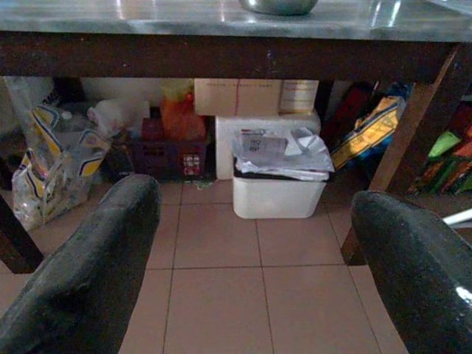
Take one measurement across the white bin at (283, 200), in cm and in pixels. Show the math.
Physical span ≈ 28.4 cm
Opposite edges: (233, 197), (317, 202)
Span in the image = sqrt((317 - 233)^2 + (202 - 197)^2) = 84 px
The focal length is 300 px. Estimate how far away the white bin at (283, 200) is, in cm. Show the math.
Distance from the camera = focal length * physical span / span in the image = 300 * 28.4 / 84 = 101.4 cm
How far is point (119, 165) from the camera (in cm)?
114.1
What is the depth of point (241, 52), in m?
0.465
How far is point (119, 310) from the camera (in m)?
0.070
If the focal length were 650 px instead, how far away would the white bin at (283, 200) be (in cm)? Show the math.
Distance from the camera = focal length * physical span / span in the image = 650 * 28.4 / 84 = 219.8 cm
